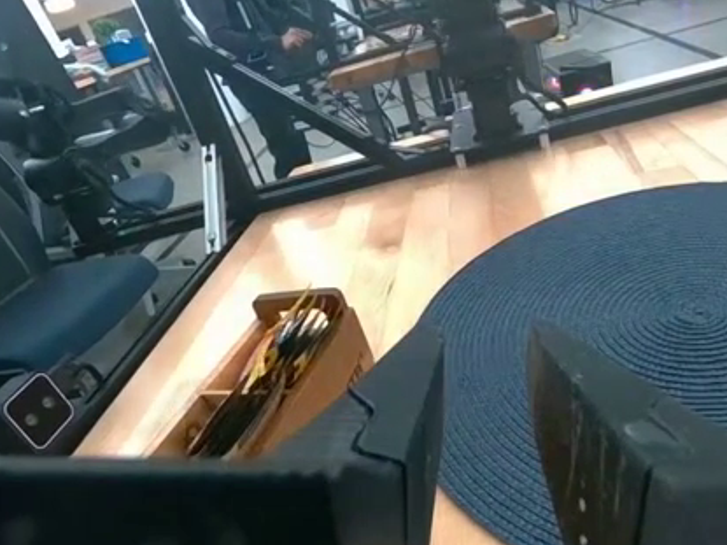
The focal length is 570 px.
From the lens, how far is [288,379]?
0.32 m

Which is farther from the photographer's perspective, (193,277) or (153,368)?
(193,277)

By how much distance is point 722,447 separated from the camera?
0.192 feet

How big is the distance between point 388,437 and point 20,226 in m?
2.22

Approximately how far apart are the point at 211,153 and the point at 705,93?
2.051ft

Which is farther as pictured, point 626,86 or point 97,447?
point 626,86

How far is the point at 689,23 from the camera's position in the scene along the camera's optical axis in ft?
11.22

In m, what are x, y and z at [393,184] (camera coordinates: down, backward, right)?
(-0.113, -0.734, 0.040)

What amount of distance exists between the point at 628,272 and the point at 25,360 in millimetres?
1450

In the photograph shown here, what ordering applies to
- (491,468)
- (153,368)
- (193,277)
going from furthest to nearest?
(193,277)
(153,368)
(491,468)

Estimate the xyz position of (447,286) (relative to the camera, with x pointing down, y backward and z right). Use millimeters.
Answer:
(11, -463, 70)

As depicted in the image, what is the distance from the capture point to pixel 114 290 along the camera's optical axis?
169.0cm

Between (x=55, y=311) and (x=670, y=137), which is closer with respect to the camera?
(x=670, y=137)

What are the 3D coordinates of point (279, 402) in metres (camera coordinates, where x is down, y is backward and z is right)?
(0.067, -0.302, -0.042)

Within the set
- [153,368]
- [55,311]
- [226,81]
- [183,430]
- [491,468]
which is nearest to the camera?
[491,468]

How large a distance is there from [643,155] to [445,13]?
0.889ft

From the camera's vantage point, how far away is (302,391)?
316 millimetres

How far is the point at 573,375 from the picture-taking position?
7.9 centimetres

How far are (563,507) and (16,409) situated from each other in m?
0.43

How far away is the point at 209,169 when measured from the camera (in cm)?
76.2

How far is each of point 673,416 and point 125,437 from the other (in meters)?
0.43

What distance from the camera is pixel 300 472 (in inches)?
1.49

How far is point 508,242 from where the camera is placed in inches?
19.16
